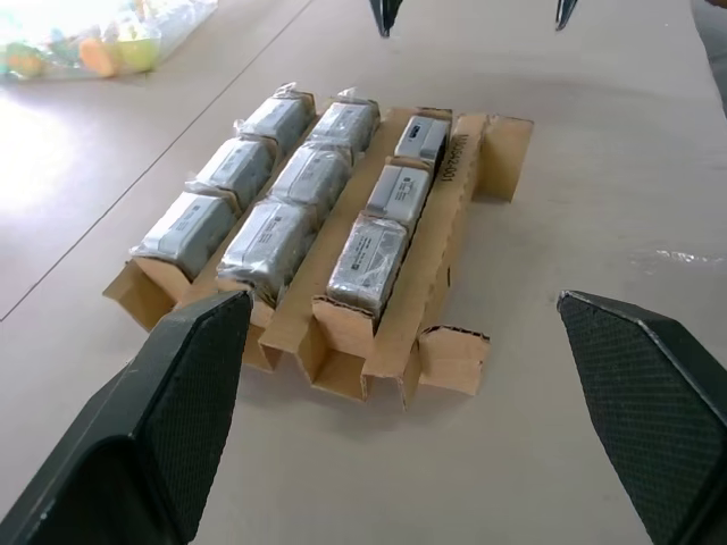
Depth check: is the spot at pixel [566, 199] in front of the tray located at [436, 362] from the camera's point of view? no
How far is the tray located at [436, 362] located from the spot at pixel [566, 199] in mm? The distance is about 144 mm.
How far is the spot at pixel [308, 400] located from the spot at pixel [425, 294] in mm? approx 65 mm
Say whether the spot at pixel [273, 179] sits closer to the lens than the spot at pixel [308, 400] does. no
Check which of the spot at pixel [315, 336] and the spot at pixel [30, 30] is farther from the camera. Probably the spot at pixel [30, 30].
